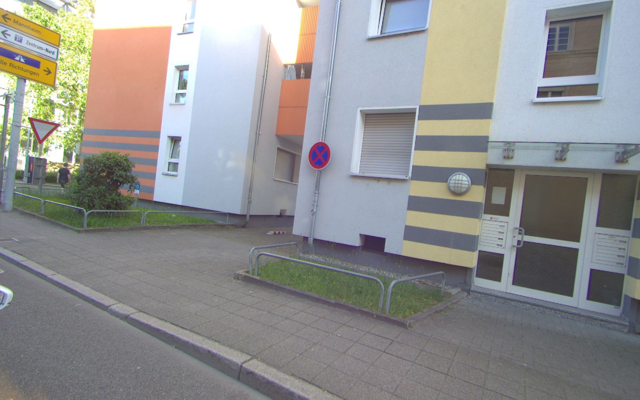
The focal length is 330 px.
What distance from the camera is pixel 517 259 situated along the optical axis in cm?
568

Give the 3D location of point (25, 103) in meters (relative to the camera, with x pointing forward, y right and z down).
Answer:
(31.41, -28.30, -9.72)

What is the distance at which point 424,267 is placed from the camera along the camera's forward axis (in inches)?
246

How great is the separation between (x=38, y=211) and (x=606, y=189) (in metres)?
13.3

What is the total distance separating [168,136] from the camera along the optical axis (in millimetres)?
13519

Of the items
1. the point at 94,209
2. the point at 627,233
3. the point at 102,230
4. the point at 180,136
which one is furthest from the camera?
the point at 180,136

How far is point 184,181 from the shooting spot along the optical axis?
1308cm

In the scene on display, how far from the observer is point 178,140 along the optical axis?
13989mm

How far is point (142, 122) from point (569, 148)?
15.0m

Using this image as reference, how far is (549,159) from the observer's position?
5262 millimetres

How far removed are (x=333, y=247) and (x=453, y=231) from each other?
2.49 metres

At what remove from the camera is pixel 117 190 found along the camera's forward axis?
372 inches

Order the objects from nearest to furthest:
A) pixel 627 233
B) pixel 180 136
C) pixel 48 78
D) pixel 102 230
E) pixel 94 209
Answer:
pixel 627 233
pixel 102 230
pixel 94 209
pixel 48 78
pixel 180 136

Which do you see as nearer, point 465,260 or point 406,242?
point 465,260

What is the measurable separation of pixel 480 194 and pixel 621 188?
6.65 feet

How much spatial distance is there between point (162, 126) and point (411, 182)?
37.7ft

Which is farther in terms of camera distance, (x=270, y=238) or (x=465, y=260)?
(x=270, y=238)

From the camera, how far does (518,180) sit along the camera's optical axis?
5790 mm

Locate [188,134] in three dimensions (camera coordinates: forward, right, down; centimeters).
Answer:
(1305, -529, -285)

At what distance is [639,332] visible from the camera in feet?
15.4

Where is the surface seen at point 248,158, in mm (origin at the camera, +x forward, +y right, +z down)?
(11876, -2631, -1759)

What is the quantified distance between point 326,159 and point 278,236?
508cm

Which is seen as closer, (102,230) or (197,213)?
(102,230)
